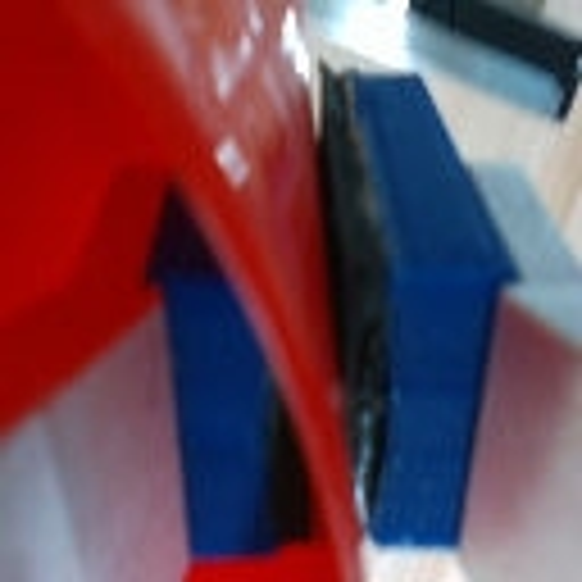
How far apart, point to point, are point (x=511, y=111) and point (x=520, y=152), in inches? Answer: 0.9
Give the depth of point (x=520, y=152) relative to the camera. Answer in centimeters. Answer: 35.8
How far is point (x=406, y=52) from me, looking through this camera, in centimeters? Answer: 32.9
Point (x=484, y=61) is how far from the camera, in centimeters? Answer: 33.2
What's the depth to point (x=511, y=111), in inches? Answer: 13.7
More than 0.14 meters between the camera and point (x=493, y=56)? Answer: yes
